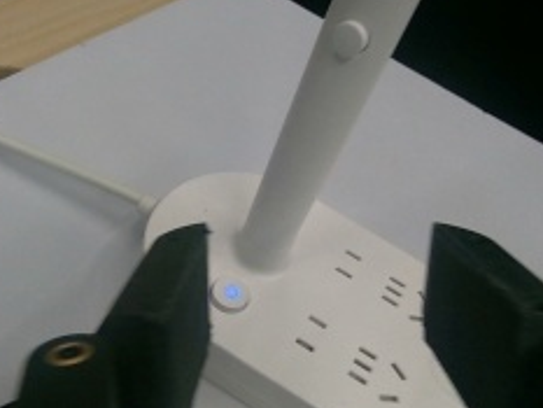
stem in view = Yes
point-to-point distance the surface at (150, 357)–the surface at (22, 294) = 171 mm
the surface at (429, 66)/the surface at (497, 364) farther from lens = The surface at (429, 66)
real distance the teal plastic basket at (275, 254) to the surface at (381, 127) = Teal plastic basket not visible
